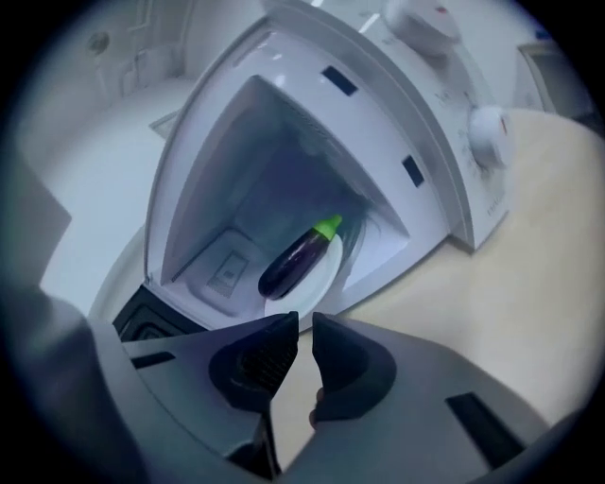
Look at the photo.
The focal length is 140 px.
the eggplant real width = 4 cm
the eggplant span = 16 cm
